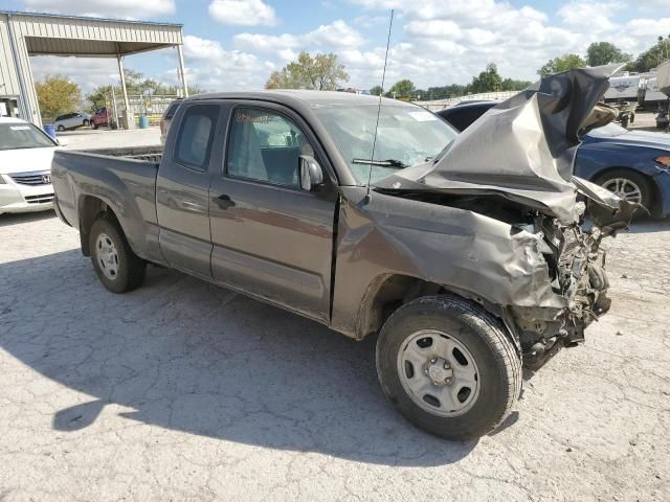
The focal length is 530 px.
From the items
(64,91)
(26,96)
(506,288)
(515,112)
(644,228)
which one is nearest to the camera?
(506,288)

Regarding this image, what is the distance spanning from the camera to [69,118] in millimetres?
41781

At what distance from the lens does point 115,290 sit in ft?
17.3

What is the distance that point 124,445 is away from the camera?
3.00 metres

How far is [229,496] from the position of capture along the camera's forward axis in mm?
2605

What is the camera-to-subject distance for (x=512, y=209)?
3096 millimetres

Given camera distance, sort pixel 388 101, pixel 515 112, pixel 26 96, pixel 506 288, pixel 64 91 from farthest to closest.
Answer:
1. pixel 64 91
2. pixel 26 96
3. pixel 388 101
4. pixel 515 112
5. pixel 506 288

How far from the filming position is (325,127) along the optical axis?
3.46 meters

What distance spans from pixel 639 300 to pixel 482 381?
275cm

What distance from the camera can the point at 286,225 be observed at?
3.46 m

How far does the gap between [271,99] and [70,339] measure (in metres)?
2.56

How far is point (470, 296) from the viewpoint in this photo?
2.79m

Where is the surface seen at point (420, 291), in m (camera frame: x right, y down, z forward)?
(0.52, 0.24, 3.17)

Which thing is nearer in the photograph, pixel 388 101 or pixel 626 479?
pixel 626 479

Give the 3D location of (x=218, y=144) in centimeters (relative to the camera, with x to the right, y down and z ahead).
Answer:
(-89, -81, 401)

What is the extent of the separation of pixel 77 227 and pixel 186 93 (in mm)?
30096

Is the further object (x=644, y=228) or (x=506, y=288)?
(x=644, y=228)

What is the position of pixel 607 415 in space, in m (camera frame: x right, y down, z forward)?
(1.62, 0.98, 3.12)

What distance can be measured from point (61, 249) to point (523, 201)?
6337 mm

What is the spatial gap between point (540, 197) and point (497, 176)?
0.27m

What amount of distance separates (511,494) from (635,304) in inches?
111

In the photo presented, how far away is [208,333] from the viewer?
14.4ft

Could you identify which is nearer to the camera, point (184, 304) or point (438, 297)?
point (438, 297)
